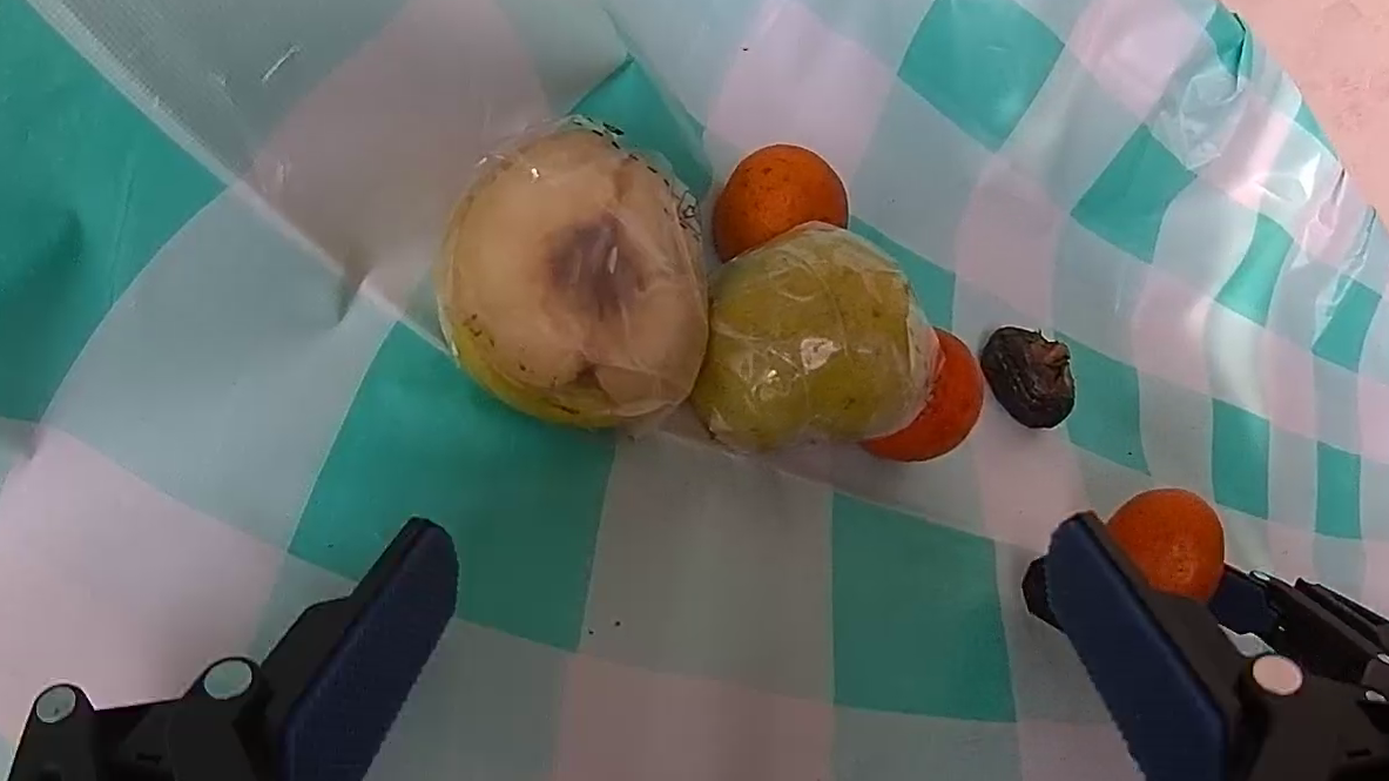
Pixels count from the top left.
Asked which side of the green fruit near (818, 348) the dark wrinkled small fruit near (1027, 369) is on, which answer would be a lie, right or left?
left
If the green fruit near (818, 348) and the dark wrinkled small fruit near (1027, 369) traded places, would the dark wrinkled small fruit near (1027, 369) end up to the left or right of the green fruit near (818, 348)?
left
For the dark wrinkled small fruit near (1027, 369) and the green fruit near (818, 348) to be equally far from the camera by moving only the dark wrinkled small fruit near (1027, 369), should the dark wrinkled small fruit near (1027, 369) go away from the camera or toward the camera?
toward the camera
